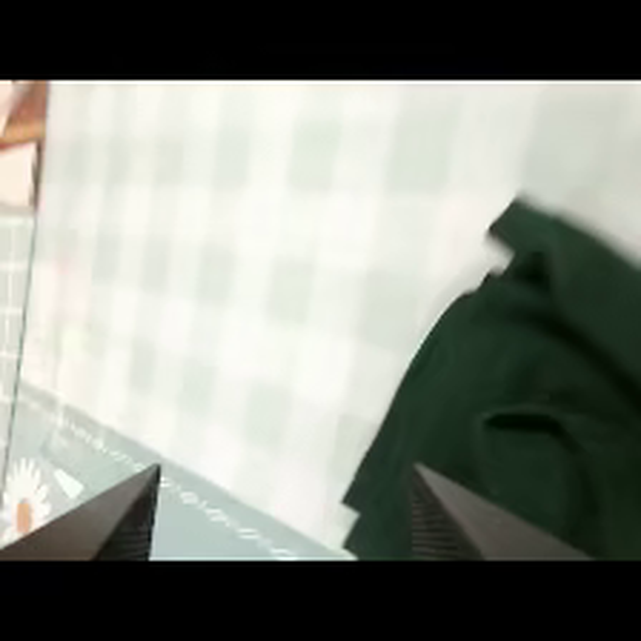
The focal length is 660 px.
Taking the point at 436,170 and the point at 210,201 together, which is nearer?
the point at 436,170

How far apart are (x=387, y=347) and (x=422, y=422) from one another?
47mm

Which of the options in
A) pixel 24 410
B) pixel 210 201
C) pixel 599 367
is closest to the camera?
pixel 599 367

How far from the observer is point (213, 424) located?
45.8cm

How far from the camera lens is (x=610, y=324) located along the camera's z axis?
0.258 meters

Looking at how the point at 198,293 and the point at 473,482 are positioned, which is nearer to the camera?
the point at 473,482

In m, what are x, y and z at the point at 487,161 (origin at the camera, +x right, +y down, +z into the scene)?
(0.096, -0.090, 0.302)

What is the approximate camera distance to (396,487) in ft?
1.087

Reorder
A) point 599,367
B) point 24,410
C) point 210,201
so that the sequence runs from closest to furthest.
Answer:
point 599,367 < point 210,201 < point 24,410

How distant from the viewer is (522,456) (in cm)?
28.1

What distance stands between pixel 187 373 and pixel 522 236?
267 millimetres

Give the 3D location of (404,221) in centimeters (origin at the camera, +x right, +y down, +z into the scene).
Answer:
(6.5, -6.9, 33.7)

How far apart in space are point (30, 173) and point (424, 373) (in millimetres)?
526

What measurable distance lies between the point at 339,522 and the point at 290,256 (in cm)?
16.0

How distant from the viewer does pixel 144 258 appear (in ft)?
1.713

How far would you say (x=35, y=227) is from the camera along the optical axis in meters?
0.674

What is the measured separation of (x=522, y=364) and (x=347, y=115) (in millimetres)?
174

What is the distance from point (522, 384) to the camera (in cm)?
28.4

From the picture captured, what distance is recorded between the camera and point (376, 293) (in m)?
0.352

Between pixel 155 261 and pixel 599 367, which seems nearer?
pixel 599 367

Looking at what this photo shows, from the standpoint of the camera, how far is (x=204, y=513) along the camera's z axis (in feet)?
1.526

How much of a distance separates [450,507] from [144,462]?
1.295 feet

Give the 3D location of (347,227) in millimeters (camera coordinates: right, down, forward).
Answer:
(39, -72, 366)
